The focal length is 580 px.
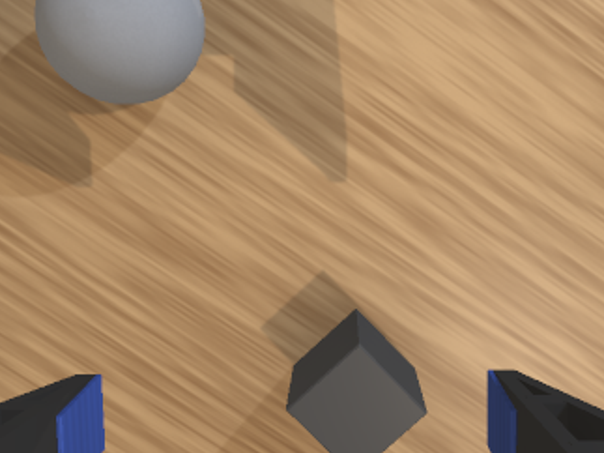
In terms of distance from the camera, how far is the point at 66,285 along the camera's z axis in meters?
0.20

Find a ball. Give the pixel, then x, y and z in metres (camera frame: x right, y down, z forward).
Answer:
[118,21], at (-0.043, -0.048, 0.136)

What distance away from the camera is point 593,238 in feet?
0.60

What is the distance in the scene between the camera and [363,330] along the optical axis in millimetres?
179

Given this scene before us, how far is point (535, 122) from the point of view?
0.575 feet

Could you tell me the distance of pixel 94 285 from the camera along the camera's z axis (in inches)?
7.72

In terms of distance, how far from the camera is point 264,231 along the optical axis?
18.9 centimetres

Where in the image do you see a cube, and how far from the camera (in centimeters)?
(356, 394), 16.8 centimeters

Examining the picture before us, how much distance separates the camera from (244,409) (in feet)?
0.66
